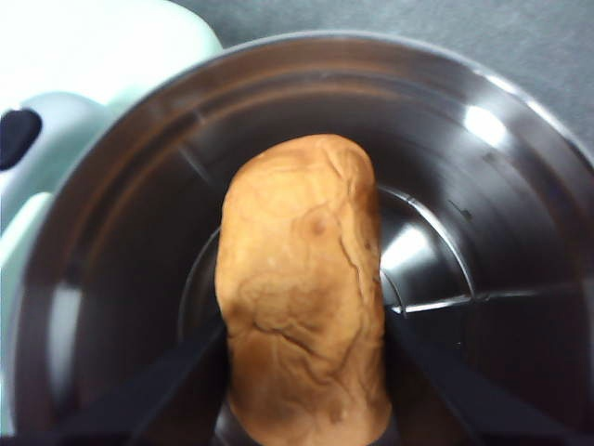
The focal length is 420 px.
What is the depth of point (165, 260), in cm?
15.6
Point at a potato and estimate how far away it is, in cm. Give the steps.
Position in the image: (302, 289)
Edge pixels: (217, 298), (380, 287)
Apparent span = √((380 - 217)² + (298 - 287)²) = 163 px
Physical span ≈ 4.3 cm
Depth = focal length · physical span / apparent span = 420 · 4.3 / 163 = 11.1 cm
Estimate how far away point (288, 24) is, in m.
0.283
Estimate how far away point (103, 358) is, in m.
0.132
